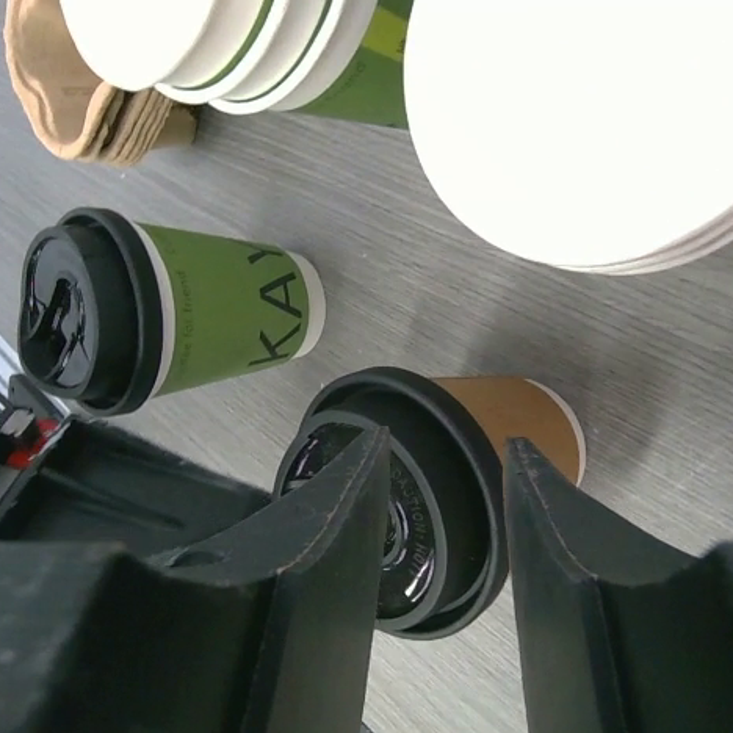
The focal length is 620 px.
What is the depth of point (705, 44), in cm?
10.4
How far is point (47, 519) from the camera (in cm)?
20.6
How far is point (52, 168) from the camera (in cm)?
49.6
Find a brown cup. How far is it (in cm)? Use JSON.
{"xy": [509, 406], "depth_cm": 21.4}
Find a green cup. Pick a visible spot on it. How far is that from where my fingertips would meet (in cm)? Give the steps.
Where the fingertips would meet: at (443, 449), depth ~ 14.9 cm
Green cup: at (137, 312), depth ~ 24.2 cm
Forward = object depth - fingertip depth = 24.2 - 14.9 = 9.3 cm
Right of the fingertips ~ -12.4 cm
Down from the fingertips ~ -4.3 cm
Total distance = sqrt(forward**2 + right**2 + down**2) = sqrt(9.3**2 + (-12.4)**2 + (-4.3)**2) = 16.1 cm
